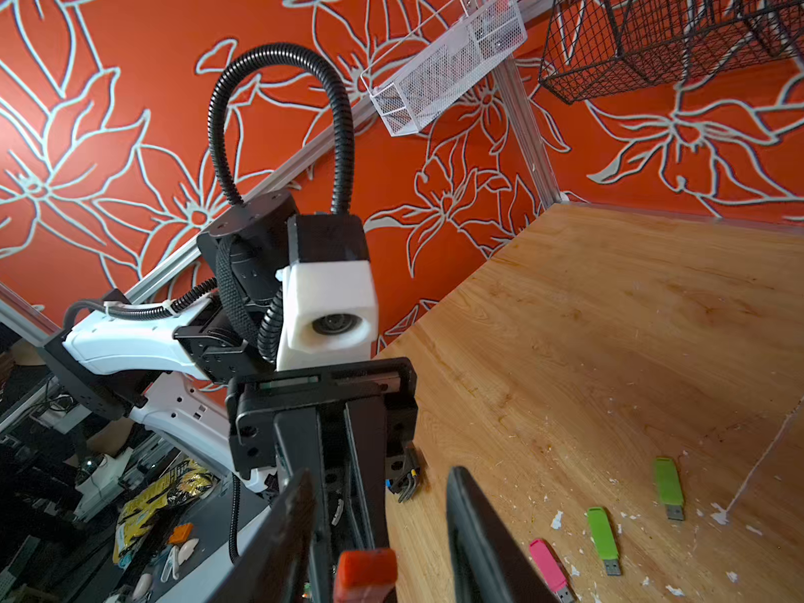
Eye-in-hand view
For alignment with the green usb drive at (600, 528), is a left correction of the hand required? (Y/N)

N.

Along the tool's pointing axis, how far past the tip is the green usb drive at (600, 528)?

Roughly 14.6cm.

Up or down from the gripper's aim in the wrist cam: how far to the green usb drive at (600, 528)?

26.3cm down.

